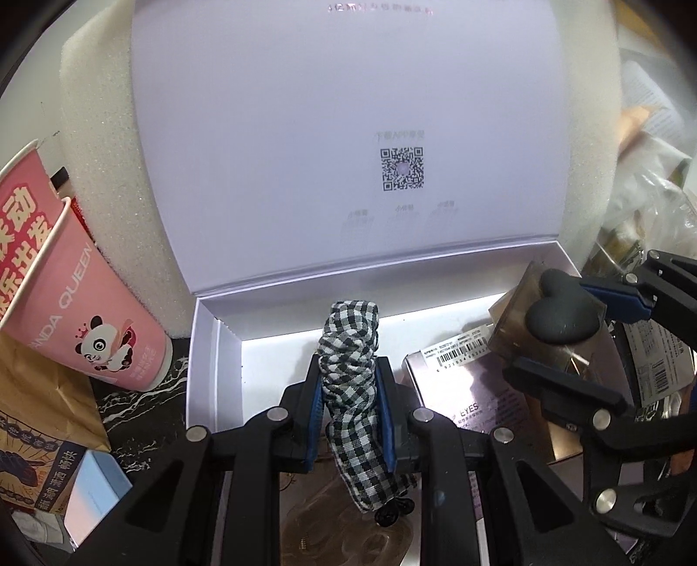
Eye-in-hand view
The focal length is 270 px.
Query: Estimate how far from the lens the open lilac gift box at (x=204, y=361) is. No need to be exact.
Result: About 0.12 metres from the camera.
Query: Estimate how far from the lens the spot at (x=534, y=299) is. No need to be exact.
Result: About 0.09 metres from the camera.
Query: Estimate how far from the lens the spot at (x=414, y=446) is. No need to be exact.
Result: About 0.07 metres from the camera.
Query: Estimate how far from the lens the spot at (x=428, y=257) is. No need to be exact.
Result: About 0.13 metres from the camera.
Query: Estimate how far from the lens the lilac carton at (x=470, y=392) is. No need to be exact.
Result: About 0.11 metres from the camera.
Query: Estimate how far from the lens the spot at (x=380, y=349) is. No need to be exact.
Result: About 0.16 metres from the camera.
